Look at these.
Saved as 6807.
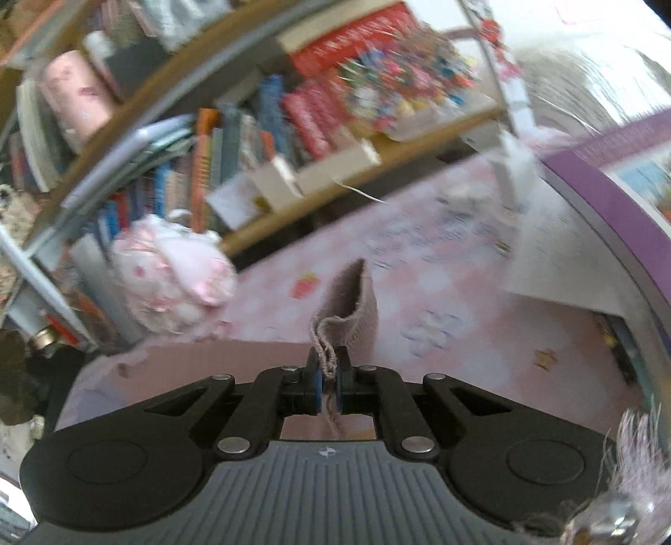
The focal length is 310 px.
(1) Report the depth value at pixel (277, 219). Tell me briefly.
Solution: Looking through the camera, pixel (277, 219) is about 46.7 centimeters away.
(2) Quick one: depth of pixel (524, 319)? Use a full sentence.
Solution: The estimated depth of pixel (524, 319) from the camera is 19.3 centimeters.
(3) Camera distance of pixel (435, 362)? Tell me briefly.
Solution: The depth of pixel (435, 362) is 21.2 centimeters.
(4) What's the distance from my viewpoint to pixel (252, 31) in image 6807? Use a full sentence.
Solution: In camera coordinates, pixel (252, 31) in image 6807 has a depth of 34.9 centimeters.
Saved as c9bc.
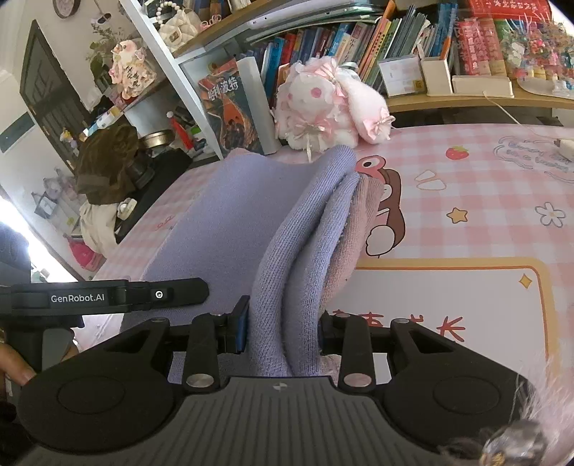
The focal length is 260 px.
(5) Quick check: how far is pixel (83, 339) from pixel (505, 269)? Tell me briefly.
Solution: The estimated distance from pixel (505, 269) to pixel (83, 339) is 66.3 centimeters.
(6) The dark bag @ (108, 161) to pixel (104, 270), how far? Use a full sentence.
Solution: The estimated distance from pixel (104, 270) to the dark bag @ (108, 161) is 36.4 centimeters.
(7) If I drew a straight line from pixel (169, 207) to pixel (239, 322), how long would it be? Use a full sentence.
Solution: Measured point to point, pixel (169, 207) and pixel (239, 322) are 61.9 centimeters apart.
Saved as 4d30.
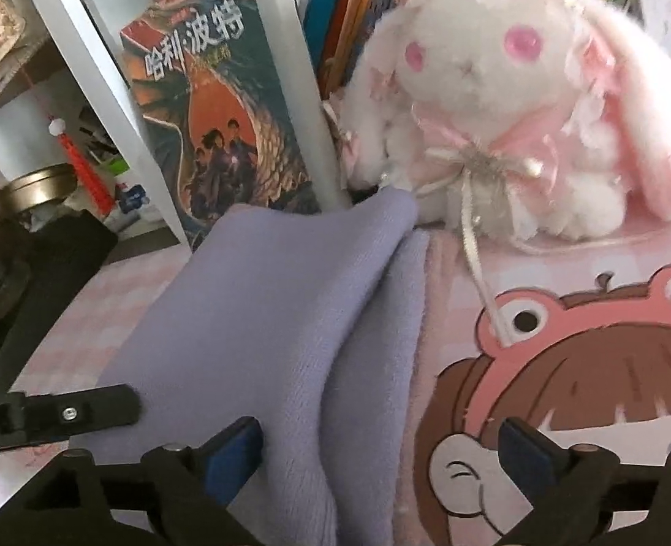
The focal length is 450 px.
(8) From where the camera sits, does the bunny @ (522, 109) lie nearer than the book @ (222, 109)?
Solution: yep
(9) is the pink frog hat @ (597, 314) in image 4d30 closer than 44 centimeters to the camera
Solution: yep
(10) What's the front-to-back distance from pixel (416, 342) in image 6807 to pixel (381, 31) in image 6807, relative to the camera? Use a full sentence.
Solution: The additional distance from the camera to pixel (381, 31) in image 6807, beyond pixel (416, 342) in image 6807, is 11.9 centimeters.
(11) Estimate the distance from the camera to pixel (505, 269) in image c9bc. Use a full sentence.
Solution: The camera is separated from pixel (505, 269) in image c9bc by 18.0 centimeters.
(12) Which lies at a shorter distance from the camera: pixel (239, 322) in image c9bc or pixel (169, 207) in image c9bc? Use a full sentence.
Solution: Of pixel (239, 322) in image c9bc and pixel (169, 207) in image c9bc, the lower depth value goes to pixel (239, 322) in image c9bc.
